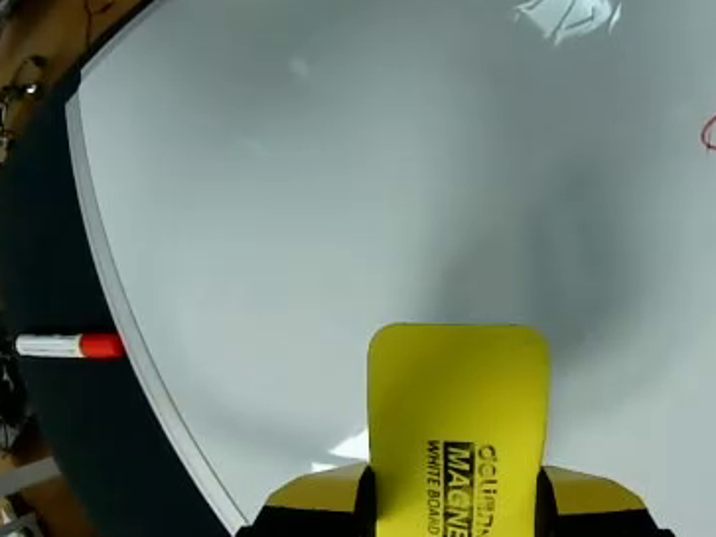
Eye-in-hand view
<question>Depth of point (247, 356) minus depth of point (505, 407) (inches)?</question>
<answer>4.2</answer>
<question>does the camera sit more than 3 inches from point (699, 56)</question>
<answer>yes</answer>
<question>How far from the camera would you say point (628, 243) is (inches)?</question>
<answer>6.5</answer>
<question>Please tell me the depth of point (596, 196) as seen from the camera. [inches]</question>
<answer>6.7</answer>
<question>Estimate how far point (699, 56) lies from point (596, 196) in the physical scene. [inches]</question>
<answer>5.0</answer>
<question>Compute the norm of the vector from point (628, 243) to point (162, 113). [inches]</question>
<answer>11.0</answer>
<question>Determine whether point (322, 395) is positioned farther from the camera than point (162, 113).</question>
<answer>no</answer>
